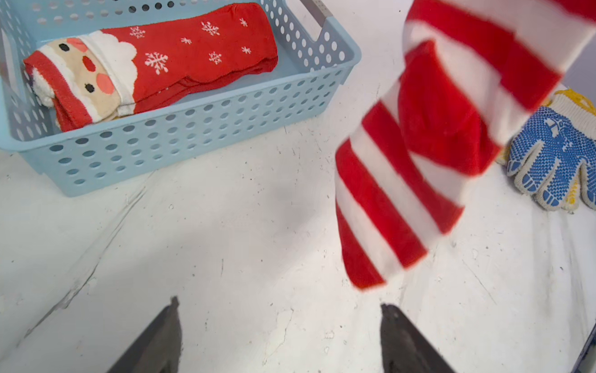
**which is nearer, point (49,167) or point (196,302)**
point (49,167)

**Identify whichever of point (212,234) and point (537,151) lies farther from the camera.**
point (537,151)

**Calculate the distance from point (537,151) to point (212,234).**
about 40.1 cm

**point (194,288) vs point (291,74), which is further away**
point (291,74)

